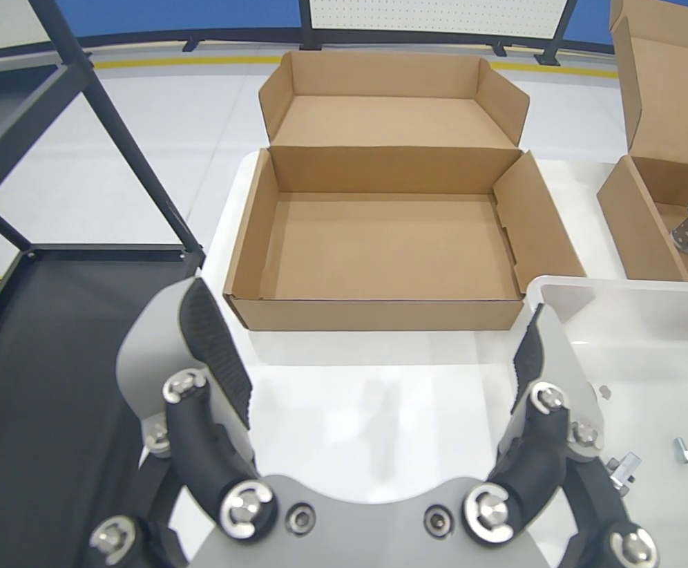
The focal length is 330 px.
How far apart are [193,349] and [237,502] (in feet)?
0.14

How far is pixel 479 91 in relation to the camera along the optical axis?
50.6 cm

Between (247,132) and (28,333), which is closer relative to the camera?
(28,333)

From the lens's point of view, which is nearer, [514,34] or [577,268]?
[577,268]

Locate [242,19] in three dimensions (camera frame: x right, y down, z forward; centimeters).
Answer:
(-52.2, -135.8, 167.4)

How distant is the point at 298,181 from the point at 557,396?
393mm

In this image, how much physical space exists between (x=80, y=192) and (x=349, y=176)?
1.31m

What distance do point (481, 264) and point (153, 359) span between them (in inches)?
14.34

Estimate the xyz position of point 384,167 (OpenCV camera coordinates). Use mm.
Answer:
(50, -144, 412)

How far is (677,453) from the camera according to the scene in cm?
26.4

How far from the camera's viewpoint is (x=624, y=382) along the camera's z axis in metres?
0.30

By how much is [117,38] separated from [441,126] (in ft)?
7.00

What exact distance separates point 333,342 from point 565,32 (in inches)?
87.63

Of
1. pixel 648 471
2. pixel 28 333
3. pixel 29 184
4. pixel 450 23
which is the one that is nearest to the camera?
pixel 648 471

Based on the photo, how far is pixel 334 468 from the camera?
264 mm

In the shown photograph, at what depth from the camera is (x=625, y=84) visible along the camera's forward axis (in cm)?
39.6

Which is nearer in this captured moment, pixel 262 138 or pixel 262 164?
pixel 262 164

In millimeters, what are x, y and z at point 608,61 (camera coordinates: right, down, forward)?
(1554, -1312, 1799)

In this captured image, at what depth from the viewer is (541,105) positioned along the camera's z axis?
154.0cm

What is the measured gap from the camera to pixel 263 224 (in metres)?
0.37

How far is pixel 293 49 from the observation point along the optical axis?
1.80 meters

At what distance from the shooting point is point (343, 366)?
0.31 meters

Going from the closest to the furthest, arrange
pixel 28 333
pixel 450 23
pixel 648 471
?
pixel 648 471 → pixel 28 333 → pixel 450 23
